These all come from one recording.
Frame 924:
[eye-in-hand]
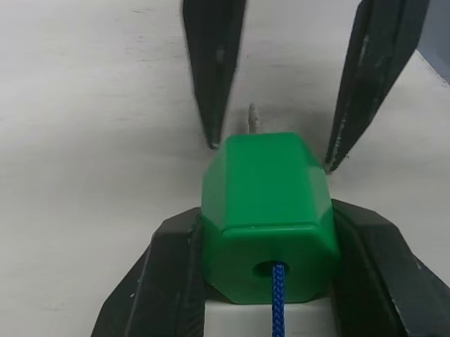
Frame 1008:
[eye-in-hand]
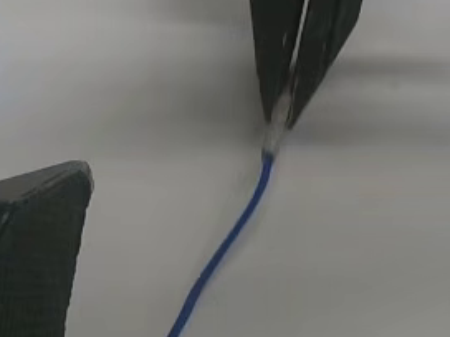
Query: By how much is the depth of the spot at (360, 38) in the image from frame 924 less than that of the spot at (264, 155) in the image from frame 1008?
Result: 0.102m
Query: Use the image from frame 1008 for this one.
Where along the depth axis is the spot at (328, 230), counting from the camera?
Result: around 0.187m
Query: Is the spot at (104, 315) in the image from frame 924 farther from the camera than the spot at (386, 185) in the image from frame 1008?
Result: no
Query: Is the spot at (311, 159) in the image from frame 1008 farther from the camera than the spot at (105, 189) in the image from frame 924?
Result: yes
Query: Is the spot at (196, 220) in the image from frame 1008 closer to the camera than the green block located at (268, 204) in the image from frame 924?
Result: no
